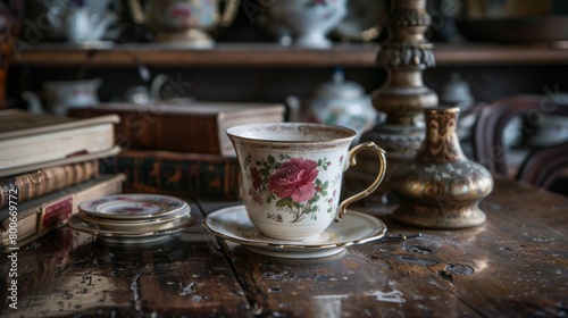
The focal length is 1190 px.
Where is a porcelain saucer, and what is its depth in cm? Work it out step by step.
Location: (295, 249)
Edges: (205, 226), (382, 235)
Size in the image = √((382 - 205)² + (235 - 226)²) = 177 px
Real size ≈ 14.1 cm
Depth = focal length · real size / size in the image = 1190 · 14.1 / 177 = 94.8 cm
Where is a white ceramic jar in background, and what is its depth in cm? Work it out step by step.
Location: (342, 105)
Edges: (312, 94), (376, 117)
Size in the image = √((376 - 312)² + (117 - 94)²) = 68 px
Real size ≈ 9.2 cm
Depth = focal length · real size / size in the image = 1190 · 9.2 / 68 = 161.0 cm
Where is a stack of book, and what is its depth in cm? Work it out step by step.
Location: (180, 145)
Edges: (68, 114), (282, 120)
Size in the image = √((282 - 68)² + (120 - 114)²) = 214 px
Real size ≈ 20.9 cm
Depth = focal length · real size / size in the image = 1190 · 20.9 / 214 = 116.2 cm
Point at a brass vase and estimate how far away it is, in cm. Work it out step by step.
Location: (440, 178)
Edges: (439, 227), (442, 107)
Size in the image = √((442 - 439)² + (227 - 107)²) = 120 px
Real size ≈ 10.3 cm
Depth = focal length · real size / size in the image = 1190 · 10.3 / 120 = 102.1 cm
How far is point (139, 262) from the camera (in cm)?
92.1
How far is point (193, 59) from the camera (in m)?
1.592
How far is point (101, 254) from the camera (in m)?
0.939
